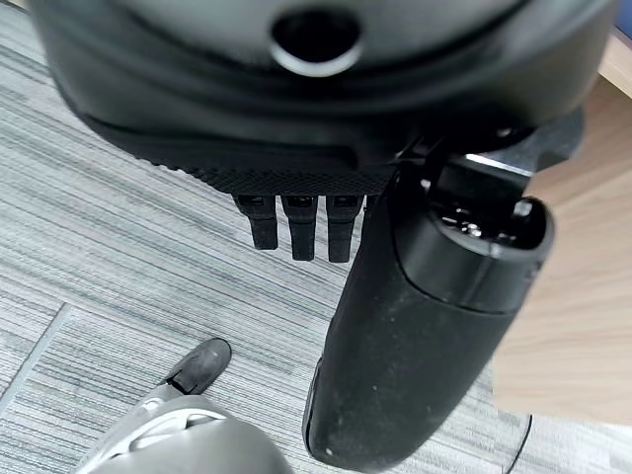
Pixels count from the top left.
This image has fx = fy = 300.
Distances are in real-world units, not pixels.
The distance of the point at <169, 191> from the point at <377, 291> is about 0.64 m.
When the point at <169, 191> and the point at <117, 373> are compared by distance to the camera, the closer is the point at <117, 373>.
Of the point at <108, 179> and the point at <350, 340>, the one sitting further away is the point at <108, 179>.
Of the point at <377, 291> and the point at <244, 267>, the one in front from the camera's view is the point at <377, 291>.
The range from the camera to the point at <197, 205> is 0.61 m.
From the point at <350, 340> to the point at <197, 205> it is 0.61 m.
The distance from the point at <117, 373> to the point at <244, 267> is 0.27 m.
